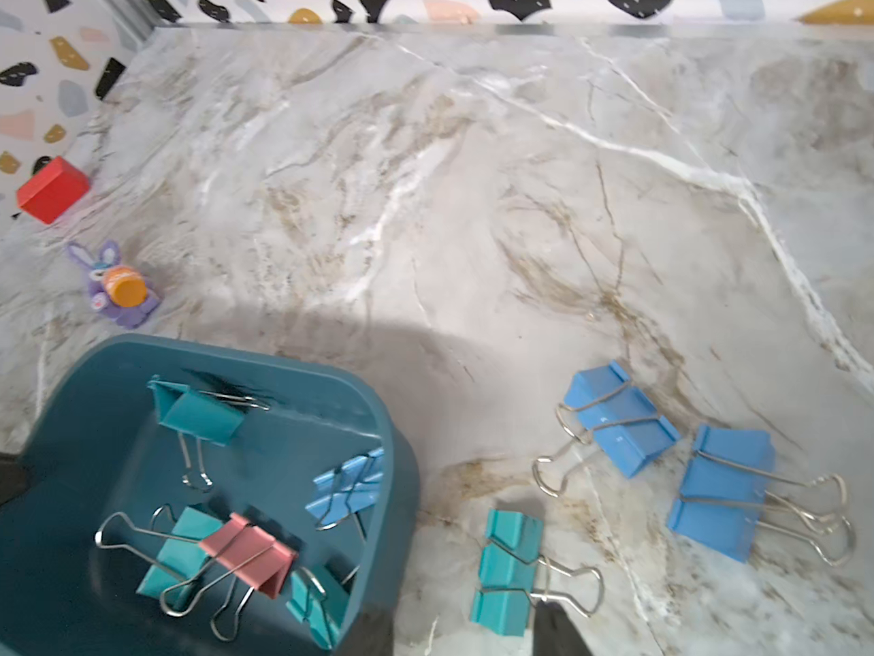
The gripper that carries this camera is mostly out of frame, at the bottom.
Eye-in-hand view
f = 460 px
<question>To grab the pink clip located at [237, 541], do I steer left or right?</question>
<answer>Left.</answer>
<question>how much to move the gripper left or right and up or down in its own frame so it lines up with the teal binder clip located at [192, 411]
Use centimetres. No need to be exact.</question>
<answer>Left 17 centimetres, then down 6 centimetres.</answer>
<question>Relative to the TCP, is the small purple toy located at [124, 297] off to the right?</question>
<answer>No.</answer>
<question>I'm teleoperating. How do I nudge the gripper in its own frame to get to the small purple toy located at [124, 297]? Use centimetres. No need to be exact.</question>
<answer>Left 27 centimetres, then down 3 centimetres, then forward 28 centimetres.</answer>
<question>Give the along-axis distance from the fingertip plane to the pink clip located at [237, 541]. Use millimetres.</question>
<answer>131 millimetres.</answer>
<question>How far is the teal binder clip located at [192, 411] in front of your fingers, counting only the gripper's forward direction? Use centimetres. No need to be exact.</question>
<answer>17 centimetres.</answer>
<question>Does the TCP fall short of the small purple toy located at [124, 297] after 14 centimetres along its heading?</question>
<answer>Yes.</answer>
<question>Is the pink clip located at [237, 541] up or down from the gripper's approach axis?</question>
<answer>Down.</answer>
